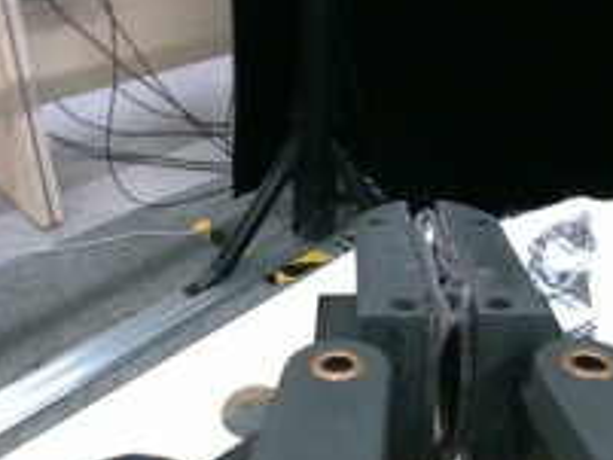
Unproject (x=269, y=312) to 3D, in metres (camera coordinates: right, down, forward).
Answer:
(-0.029, 0.069, 0.568)

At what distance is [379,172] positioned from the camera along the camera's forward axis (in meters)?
1.479

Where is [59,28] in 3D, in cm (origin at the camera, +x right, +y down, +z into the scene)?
(-52.4, -43.2, 145.6)

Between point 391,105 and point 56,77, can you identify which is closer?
point 391,105

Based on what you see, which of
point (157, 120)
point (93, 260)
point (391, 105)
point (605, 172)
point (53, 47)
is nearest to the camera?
point (605, 172)

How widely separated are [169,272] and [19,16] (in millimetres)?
621

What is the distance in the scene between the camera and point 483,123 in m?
1.200

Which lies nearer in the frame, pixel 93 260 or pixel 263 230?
pixel 93 260

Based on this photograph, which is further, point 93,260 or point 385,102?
point 93,260

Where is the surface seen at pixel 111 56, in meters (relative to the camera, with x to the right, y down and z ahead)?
(-0.443, -0.401, 1.557)

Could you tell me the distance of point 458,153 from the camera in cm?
127.2

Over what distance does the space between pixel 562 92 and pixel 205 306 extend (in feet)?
2.727

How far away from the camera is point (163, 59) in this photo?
1.653 meters

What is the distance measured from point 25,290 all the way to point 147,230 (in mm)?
316

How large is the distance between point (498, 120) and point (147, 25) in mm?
874

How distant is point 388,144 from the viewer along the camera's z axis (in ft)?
4.656

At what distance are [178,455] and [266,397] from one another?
0.077 meters

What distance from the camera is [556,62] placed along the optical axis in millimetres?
1036

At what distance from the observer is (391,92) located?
1354 millimetres

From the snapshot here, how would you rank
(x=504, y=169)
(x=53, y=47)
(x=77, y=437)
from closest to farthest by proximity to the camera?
(x=77, y=437) → (x=504, y=169) → (x=53, y=47)

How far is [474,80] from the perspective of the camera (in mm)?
1176

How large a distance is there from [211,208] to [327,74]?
546mm

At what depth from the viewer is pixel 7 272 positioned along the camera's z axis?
154.6 cm
